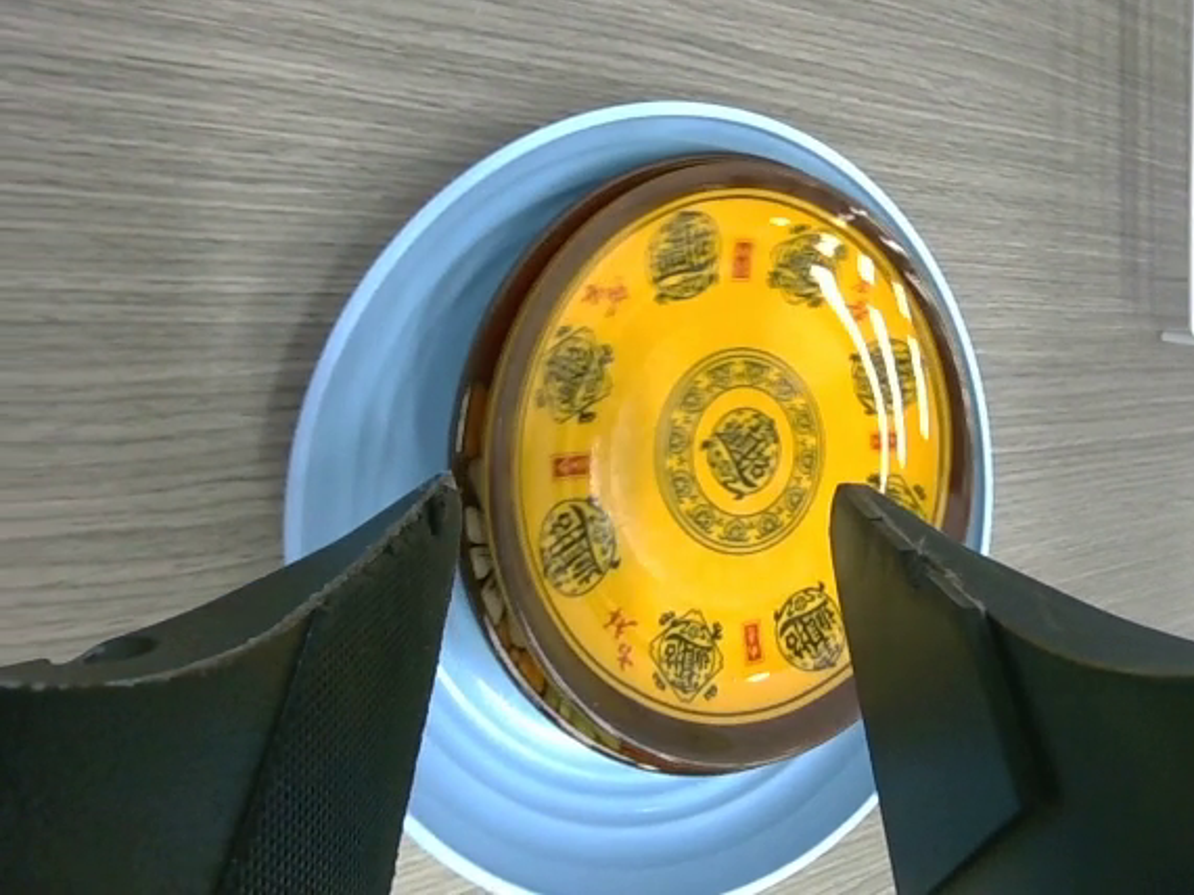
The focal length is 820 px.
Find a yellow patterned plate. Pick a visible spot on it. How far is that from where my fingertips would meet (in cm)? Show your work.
Where the fingertips would meet: pixel (652, 498), depth: about 14.9 cm
Yellow patterned plate: pixel (722, 356), depth: about 21.5 cm
Ahead = object depth - fingertip depth = 21.5 - 14.9 = 6.6 cm
Right of the fingertips: about 1.7 cm
Down from the fingertips: about -2.9 cm
Distance = sqrt(ahead^2 + right^2 + down^2) = sqrt(6.6^2 + 1.7^2 + (-2.9)^2) = 7.4 cm
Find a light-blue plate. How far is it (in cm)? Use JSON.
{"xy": [527, 812], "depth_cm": 18.8}
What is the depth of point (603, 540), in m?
0.194
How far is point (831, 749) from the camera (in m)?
0.230
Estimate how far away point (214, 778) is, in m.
0.065
